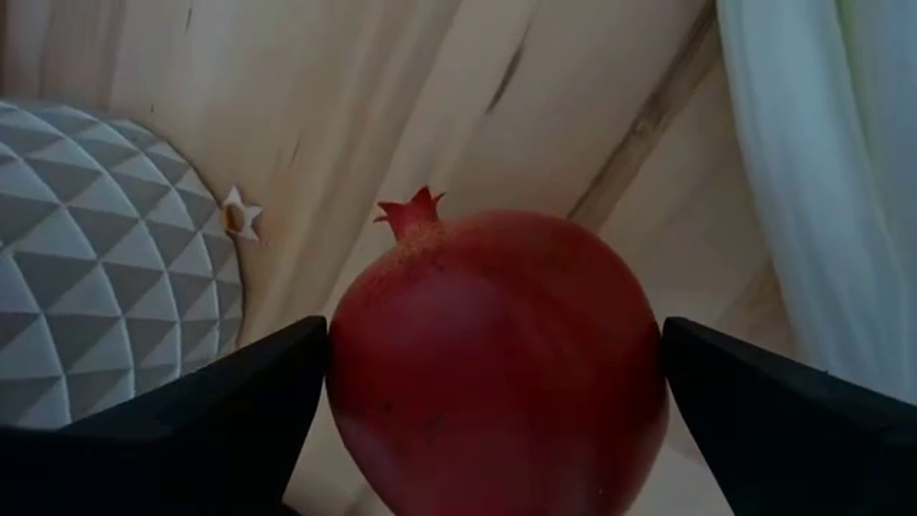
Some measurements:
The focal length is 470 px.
Relative to the end effector, the small crown near x=414, y=214 falls on the left.
For the fingers to line up with the white faceted plant pot near x=108, y=258, the hand should shift one hundred twenty millimetres to the left.
For the fingertips to be even with the small crown near x=414, y=214, the arm must advance sixteen millimetres.
Ignoring sideways offset, the white faceted plant pot near x=108, y=258 is ahead of the fingertips along the gripper's axis by thirty-seven millimetres.
